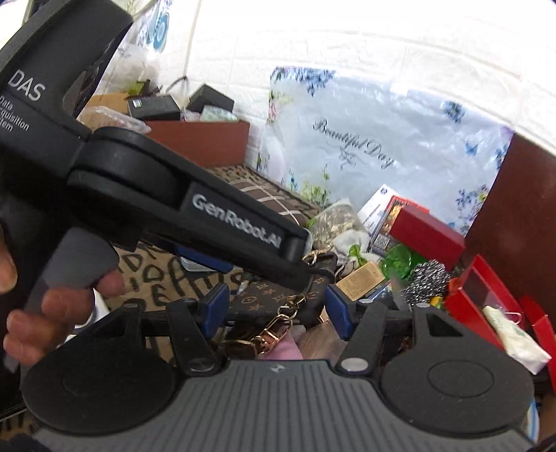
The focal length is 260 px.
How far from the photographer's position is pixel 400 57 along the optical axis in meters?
0.323

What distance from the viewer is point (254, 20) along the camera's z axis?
522 mm

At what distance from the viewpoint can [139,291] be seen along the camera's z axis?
8.59 inches

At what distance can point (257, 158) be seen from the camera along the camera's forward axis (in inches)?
24.14

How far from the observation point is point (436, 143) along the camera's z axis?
30.2 centimetres

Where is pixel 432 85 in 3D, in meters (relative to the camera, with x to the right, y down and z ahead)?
(0.233, -0.213, 0.302)

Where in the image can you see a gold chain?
(274,330)

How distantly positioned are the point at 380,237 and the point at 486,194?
0.164 metres

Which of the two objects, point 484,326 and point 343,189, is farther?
point 343,189

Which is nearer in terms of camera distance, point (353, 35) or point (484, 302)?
point (484, 302)

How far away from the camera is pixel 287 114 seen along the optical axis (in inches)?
19.73

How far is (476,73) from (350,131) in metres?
0.238

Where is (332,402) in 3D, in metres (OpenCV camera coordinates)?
(0.011, 0.036, 0.044)

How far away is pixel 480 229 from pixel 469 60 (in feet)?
0.819

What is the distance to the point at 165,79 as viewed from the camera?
0.947m

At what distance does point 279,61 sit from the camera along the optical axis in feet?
1.649

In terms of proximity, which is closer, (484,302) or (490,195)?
(484,302)

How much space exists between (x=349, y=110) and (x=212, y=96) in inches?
13.44
